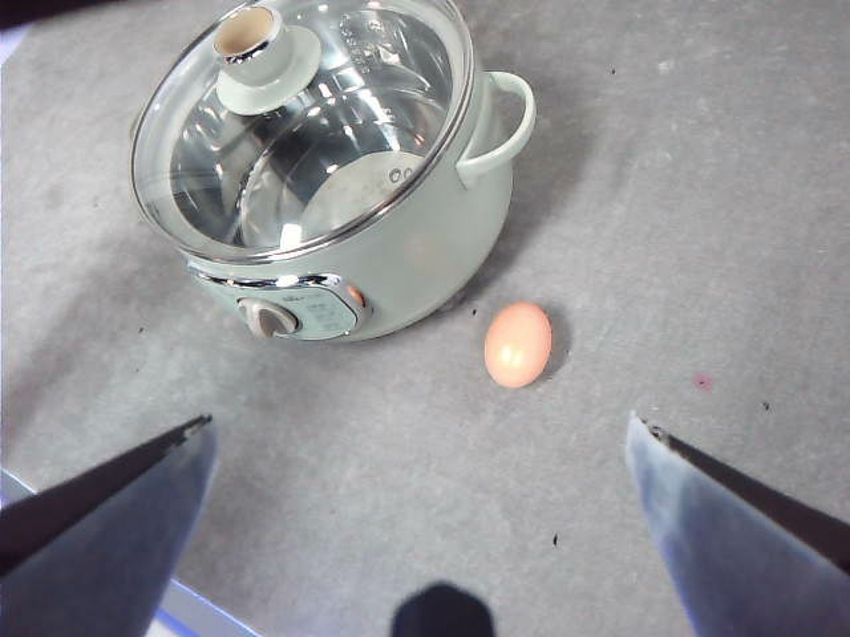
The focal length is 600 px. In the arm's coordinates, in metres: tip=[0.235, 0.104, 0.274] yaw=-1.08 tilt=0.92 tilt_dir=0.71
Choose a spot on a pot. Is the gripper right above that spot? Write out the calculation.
Pot: at (438, 252)
Spot straight below the gripper: (549, 572)
Error right in the picture ≈ -0.045 m
Error up in the picture ≈ 0.177 m
Picture right, in the arm's axes = (cos(yaw), sin(yaw)) = (cos(-1.08), sin(-1.08)) = (0.471, -0.882)
Picture up, in the arm's axes = (-sin(yaw), cos(yaw)) = (0.882, 0.471)
Move = error right × picture right + error up × picture up = -0.045 × (0.471, -0.882) + 0.177 × (0.882, 0.471) = (0.135, 0.123) m
Target = tip + move = (0.235, 0.104) + (0.135, 0.123) = (0.370, 0.227) m
Distance to move = √(0.135² + 0.123²) = 0.183 m
Lined up (within 0.02 m)? 0.183 ≥ 0.02, so no
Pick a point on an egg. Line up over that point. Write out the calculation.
Egg: at (518, 344)
Spot straight below the gripper: (549, 572)
Error right in the picture ≈ -0.003 m
Error up in the picture ≈ 0.128 m
Picture right, in the arm's axes = (cos(yaw), sin(yaw)) = (cos(-1.08), sin(-1.08)) = (0.471, -0.882)
Picture up, in the arm's axes = (-sin(yaw), cos(yaw)) = (0.882, 0.471)
Move = error right × picture right + error up × picture up = -0.003 × (0.471, -0.882) + 0.128 × (0.882, 0.471) = (0.111, 0.063) m
Target = tip + move = (0.235, 0.104) + (0.111, 0.063) = (0.346, 0.167) m
Distance to move = √(0.111² + 0.063²) = 0.128 m
Already lined up (within 0.02 m)? 0.128 ≥ 0.02, so no
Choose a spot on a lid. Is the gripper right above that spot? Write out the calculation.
Lid: at (306, 120)
Spot straight below the gripper: (549, 572)
Error right in the picture ≈ -0.152 m
Error up in the picture ≈ 0.322 m
Picture right, in the arm's axes = (cos(yaw), sin(yaw)) = (cos(-1.08), sin(-1.08)) = (0.471, -0.882)
Picture up, in the arm's axes = (-sin(yaw), cos(yaw)) = (0.882, 0.471)
Move = error right × picture right + error up × picture up = -0.152 × (0.471, -0.882) + 0.322 × (0.882, 0.471) = (0.212, 0.286) m
Target = tip + move = (0.235, 0.104) + (0.212, 0.286) = (0.447, 0.390) m
Distance to move = √(0.212² + 0.286²) = 0.356 m
Lined up (within 0.02 m)? 0.356 ≥ 0.02, so no
